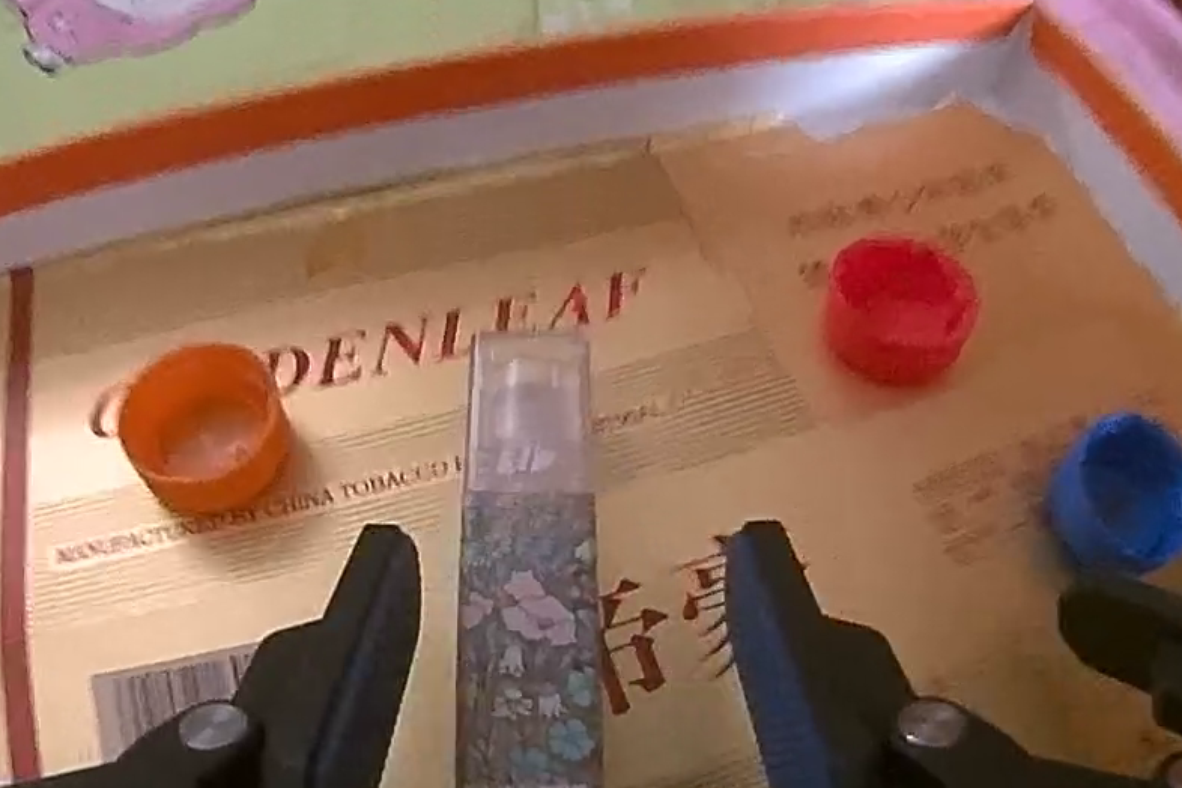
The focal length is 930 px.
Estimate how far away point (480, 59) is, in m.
0.185
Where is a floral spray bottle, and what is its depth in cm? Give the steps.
Location: (530, 599)
Edge pixels: (457, 595), (599, 595)
Size in the image = 599 − 457 = 142 px
Actual size ≈ 2.0 cm
Distance = focal length × actual size / size in the image = 930 × 2.0 / 142 = 13.1 cm
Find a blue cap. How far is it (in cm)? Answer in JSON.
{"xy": [1127, 494], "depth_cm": 15.2}
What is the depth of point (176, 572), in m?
0.143
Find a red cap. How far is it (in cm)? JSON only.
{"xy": [901, 309], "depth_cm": 17.8}
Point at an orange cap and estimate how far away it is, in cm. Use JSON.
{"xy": [209, 406], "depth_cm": 15.9}
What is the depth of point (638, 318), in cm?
18.1
